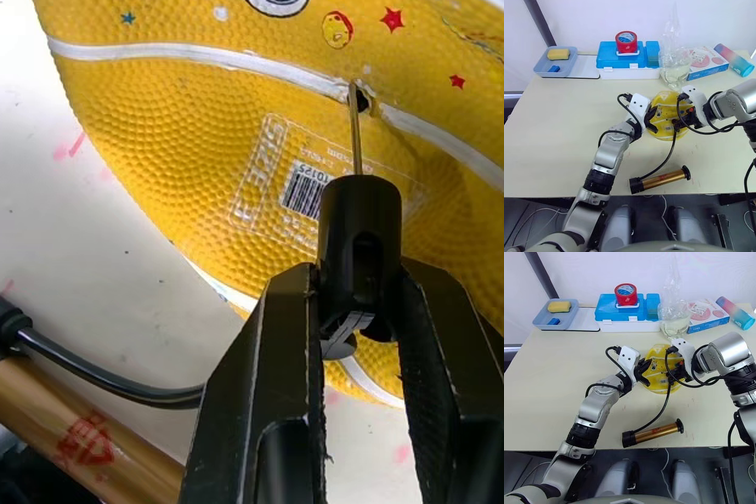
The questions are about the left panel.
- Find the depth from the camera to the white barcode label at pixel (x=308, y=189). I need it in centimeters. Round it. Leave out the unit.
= 13
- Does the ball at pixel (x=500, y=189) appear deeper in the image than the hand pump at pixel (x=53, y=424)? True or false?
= false
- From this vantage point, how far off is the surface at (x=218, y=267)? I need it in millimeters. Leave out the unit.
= 138
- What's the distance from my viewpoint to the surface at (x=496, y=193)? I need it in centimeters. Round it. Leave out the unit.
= 9
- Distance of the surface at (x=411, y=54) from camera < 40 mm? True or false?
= false
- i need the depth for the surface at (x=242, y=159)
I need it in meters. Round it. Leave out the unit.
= 0.13
